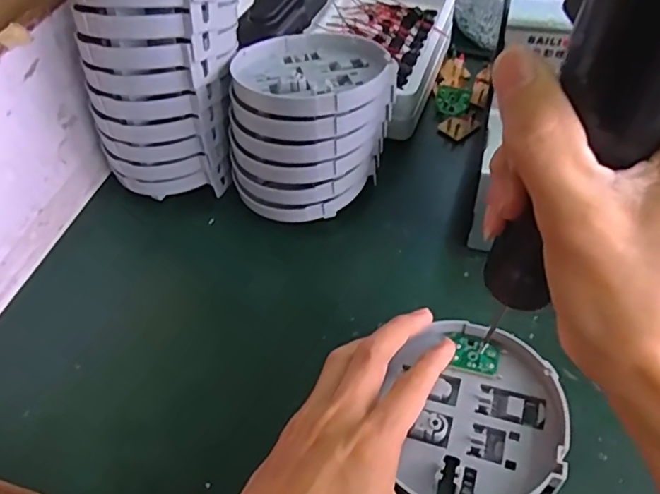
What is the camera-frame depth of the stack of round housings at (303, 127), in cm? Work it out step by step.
Opposite edges: (312, 33), (312, 220)
Real size across the view ~ 13.6 cm
Apparent size = 220 - 33 = 187 px
Focal length ~ 550 px
Depth = focal length * real size / apparent size = 550 * 13.6 / 187 = 40.0 cm
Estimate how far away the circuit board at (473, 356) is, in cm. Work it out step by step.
Opposite edges: (446, 334), (498, 347)
Real size across the view ~ 3.1 cm
Apparent size = sqrt((498 - 446)**2 + (347 - 334)**2) = 54 px
Depth = focal length * real size / apparent size = 550 * 3.1 / 54 = 31.6 cm
